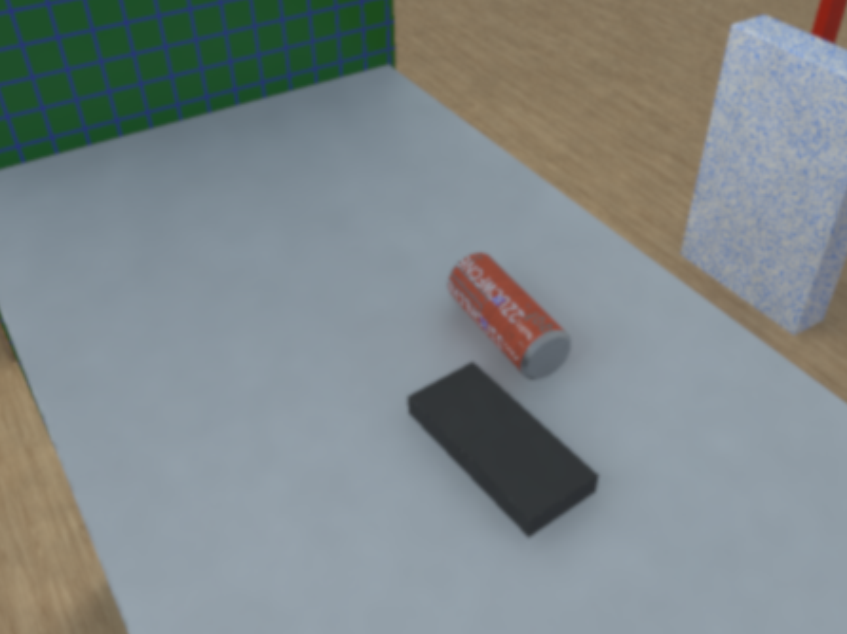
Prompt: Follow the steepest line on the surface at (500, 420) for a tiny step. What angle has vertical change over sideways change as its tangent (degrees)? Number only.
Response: 0

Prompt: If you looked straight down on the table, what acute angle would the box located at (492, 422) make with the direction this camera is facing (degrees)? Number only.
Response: 35

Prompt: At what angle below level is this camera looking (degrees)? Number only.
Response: 41

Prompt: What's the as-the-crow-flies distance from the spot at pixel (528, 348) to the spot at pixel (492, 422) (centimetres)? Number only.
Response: 7

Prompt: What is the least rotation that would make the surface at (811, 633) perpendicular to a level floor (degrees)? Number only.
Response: 90

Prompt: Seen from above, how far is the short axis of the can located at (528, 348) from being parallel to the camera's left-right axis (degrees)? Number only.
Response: 28

